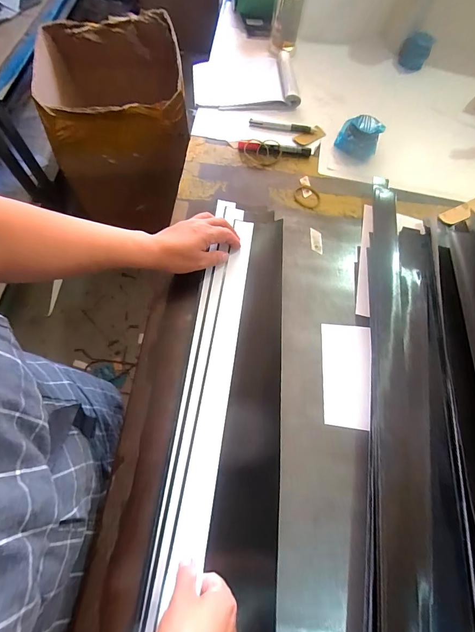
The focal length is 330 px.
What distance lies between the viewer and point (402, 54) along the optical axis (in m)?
0.692

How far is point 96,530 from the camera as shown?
405 millimetres

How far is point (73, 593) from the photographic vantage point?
1.247 ft

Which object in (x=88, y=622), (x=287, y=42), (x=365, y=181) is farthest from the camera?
(x=287, y=42)

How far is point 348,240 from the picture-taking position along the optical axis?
54.9 cm

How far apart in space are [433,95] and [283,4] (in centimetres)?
37.9

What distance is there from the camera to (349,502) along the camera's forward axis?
40.7 centimetres

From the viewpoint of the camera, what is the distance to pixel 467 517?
436mm

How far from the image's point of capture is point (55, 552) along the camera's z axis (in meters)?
0.318

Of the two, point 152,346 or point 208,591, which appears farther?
point 152,346

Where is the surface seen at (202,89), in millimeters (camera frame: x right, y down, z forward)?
(-82, -543, 764)

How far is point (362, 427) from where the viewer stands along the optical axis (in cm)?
44.4

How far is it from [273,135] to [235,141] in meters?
0.076

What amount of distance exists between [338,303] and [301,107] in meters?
0.437

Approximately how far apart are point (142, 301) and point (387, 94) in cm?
101.9

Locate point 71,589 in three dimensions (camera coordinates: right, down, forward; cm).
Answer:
(-18.1, 29.8, 37.9)

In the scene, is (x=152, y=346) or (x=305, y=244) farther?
(x=305, y=244)

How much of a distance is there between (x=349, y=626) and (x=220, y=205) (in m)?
0.590

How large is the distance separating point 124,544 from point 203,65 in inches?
36.09

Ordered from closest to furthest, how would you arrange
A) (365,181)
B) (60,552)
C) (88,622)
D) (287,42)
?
(60,552) → (88,622) → (365,181) → (287,42)

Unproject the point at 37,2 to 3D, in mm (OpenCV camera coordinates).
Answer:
(-536, -843, 856)

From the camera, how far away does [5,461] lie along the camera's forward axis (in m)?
0.213
